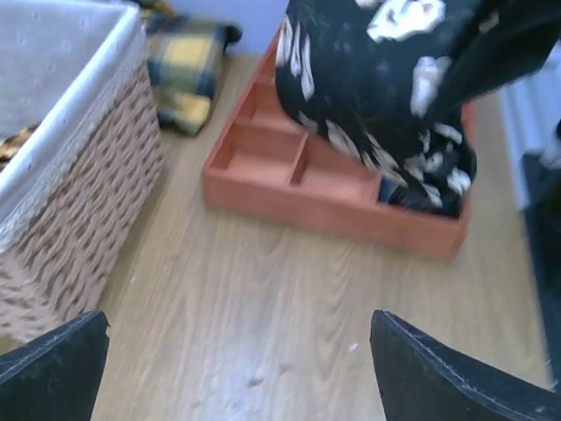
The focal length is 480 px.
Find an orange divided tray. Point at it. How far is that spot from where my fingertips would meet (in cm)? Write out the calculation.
Where the fingertips would meet: at (235, 322), depth ≈ 14.9 cm
Orange divided tray: at (270, 170), depth ≈ 54.1 cm
Ahead = object depth - fingertip depth = 54.1 - 14.9 = 39.2 cm
Right of the fingertips ≈ 2.3 cm
Down from the fingertips ≈ -12.2 cm
Total distance = √(ahead² + right² + down²) = √(39.2² + 2.3² + (-12.2)²) = 41.1 cm
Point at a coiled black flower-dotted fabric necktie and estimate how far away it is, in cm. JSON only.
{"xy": [372, 33], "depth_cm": 14.2}
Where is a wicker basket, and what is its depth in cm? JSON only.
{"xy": [15, 287], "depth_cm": 33.5}
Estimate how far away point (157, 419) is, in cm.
37.5
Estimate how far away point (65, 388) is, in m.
0.119
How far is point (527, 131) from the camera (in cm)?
59.0
